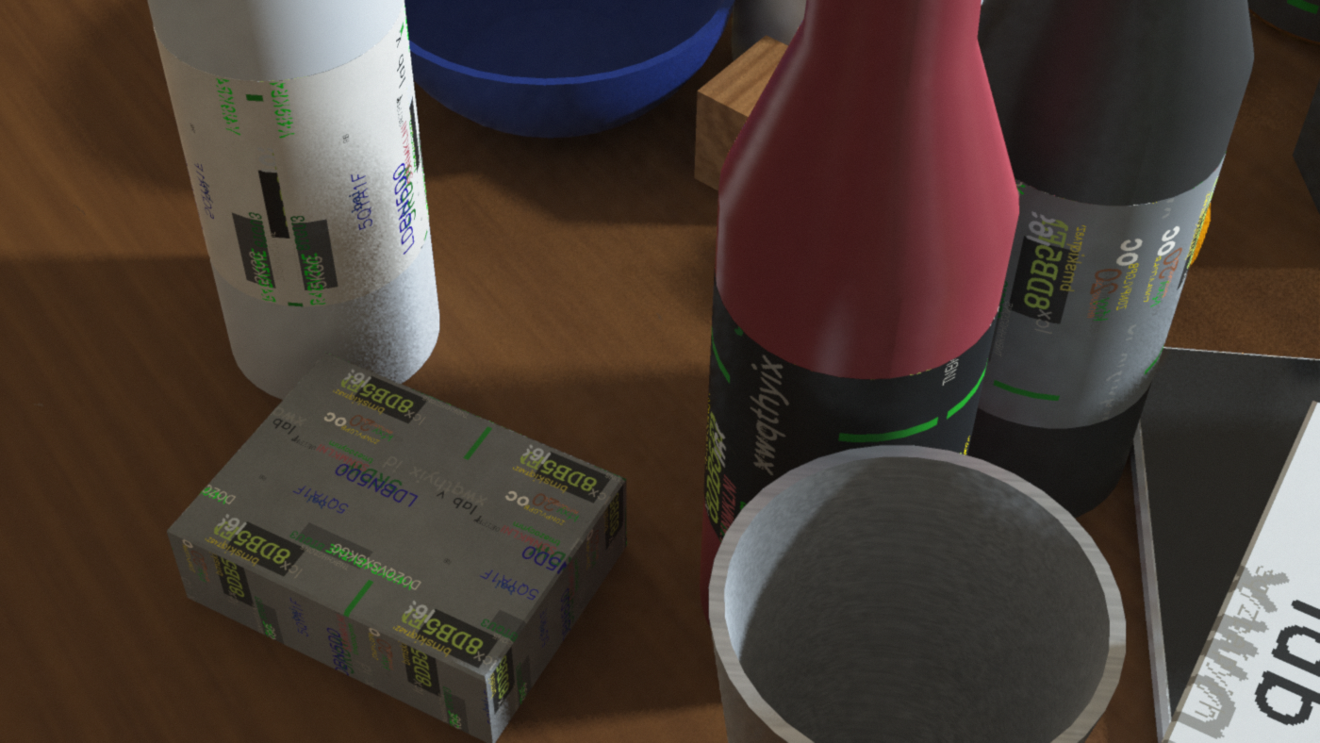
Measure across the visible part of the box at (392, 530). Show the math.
True size ~ 9.5 cm
Edges: (234, 454), (576, 620)
Size in pixels = sqrt((576 - 234)**2 + (620 - 454)**2) = 380 px
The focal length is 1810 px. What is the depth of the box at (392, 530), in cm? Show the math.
Distance from the camera = focal length * true size / size in pixels = 1810 * 9.5 / 380 = 45.2 cm
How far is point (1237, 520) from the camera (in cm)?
47.2
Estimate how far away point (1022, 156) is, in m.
0.395
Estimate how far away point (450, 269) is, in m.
0.542
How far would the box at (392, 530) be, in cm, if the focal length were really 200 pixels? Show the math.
Distance from the camera = focal length * true size / size in pixels = 200 * 9.5 / 380 = 5.0 cm
